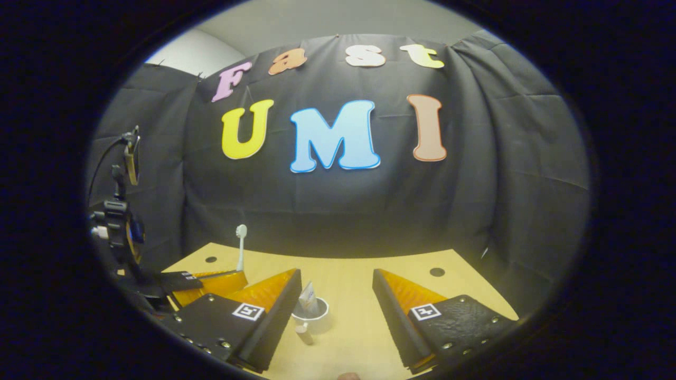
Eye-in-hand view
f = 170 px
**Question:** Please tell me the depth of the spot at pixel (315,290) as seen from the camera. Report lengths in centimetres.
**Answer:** about 38.7 centimetres

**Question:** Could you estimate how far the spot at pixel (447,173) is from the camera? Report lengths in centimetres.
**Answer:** about 52.2 centimetres

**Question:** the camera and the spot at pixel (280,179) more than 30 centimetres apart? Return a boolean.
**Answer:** true

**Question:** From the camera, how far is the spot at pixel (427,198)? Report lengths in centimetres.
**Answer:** about 55.1 centimetres

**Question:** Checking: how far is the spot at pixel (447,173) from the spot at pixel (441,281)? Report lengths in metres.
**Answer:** about 0.418 metres

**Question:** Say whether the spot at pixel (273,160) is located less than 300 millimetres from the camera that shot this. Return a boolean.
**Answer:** false

